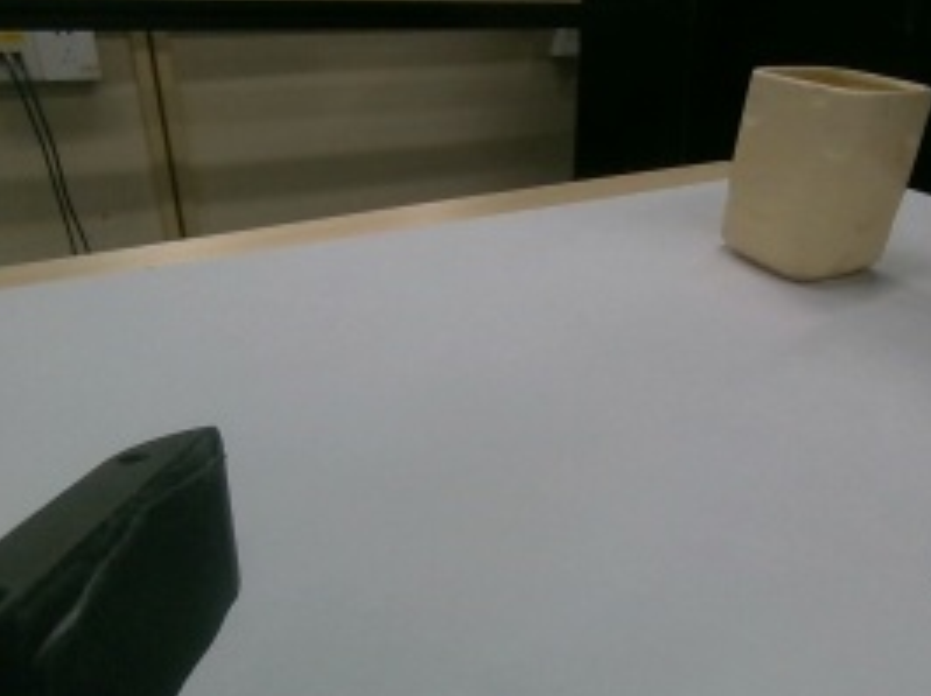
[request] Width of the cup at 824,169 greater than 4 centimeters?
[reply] yes
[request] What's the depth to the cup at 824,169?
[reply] About 16.2 inches from the camera.
